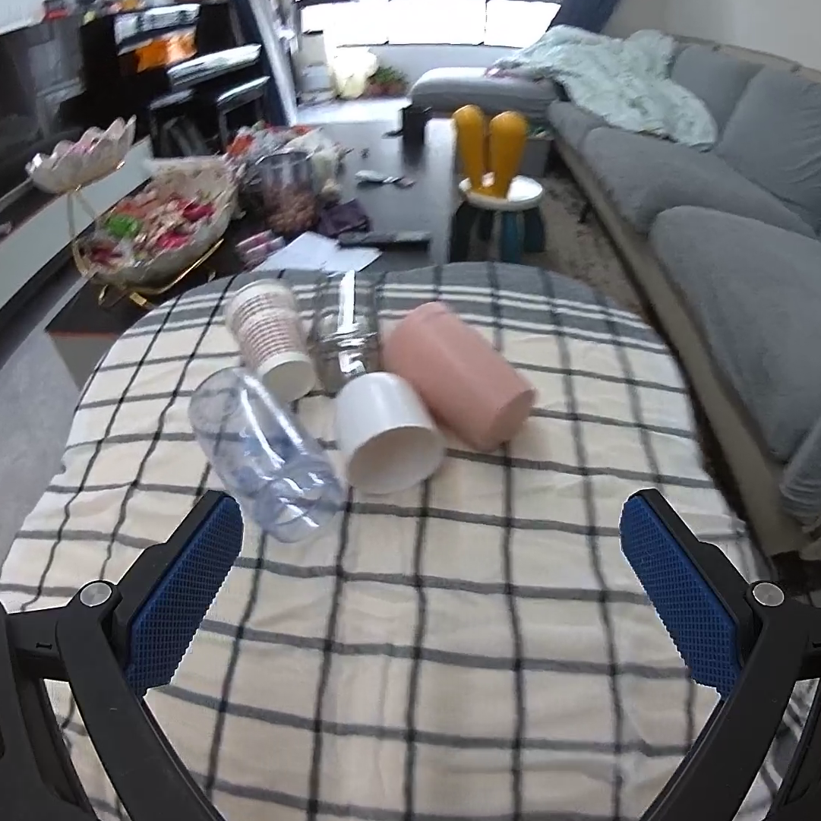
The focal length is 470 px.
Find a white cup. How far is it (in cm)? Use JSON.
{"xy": [392, 444], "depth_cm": 29.0}
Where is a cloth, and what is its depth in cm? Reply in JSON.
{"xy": [463, 654], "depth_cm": 23.3}
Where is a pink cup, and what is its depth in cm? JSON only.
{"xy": [472, 389], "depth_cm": 31.9}
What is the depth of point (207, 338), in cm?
44.4
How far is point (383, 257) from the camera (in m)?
0.73
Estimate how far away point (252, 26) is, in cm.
247.1
